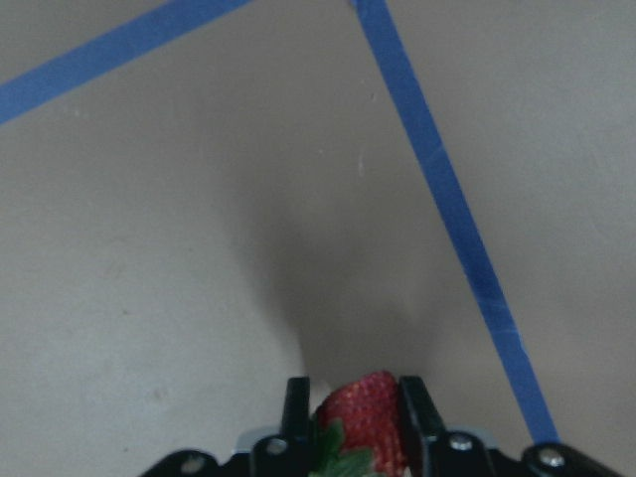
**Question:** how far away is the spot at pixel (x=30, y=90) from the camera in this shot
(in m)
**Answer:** 0.138 m.

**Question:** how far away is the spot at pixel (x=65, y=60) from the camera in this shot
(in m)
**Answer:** 0.137 m.

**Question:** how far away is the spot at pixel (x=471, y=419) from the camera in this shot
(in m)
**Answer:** 0.170 m.

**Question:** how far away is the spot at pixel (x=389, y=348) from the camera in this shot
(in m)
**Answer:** 0.162 m.

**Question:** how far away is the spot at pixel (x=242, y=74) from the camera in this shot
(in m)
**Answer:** 0.142 m.

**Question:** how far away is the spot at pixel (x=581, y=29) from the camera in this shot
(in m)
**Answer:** 0.149 m.

